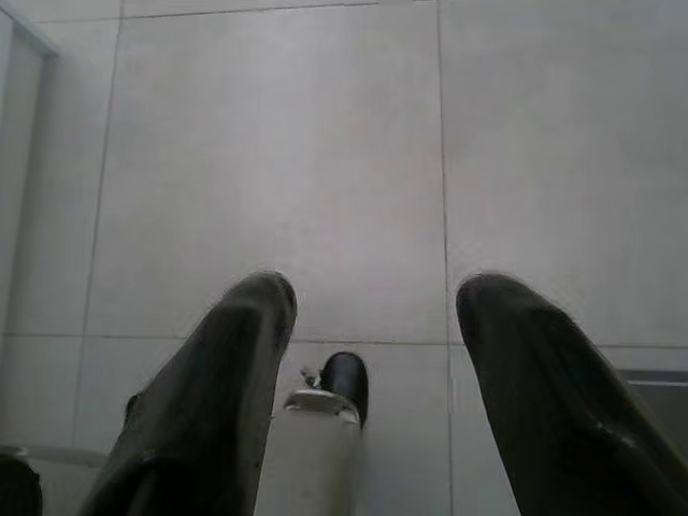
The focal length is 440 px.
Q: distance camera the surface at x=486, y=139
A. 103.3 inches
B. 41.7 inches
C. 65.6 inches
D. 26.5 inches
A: D
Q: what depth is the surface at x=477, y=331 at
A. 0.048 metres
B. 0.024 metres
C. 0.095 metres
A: C
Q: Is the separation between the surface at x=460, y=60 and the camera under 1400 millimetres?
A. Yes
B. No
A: A
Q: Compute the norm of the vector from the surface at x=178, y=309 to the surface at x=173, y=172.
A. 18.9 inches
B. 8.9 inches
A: B
